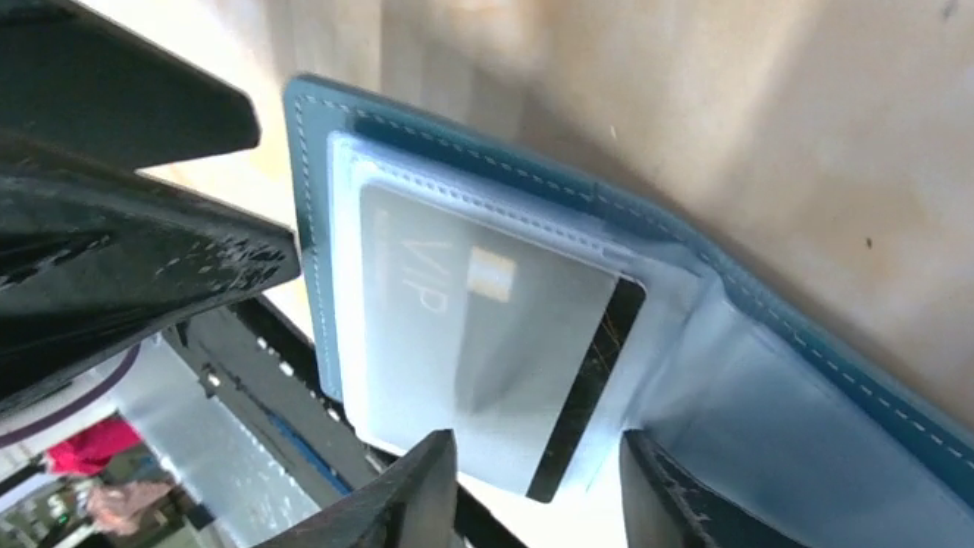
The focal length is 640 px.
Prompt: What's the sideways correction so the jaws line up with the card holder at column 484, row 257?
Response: 0.9 centimeters to the left.

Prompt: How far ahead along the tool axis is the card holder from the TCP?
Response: 0.8 centimeters.

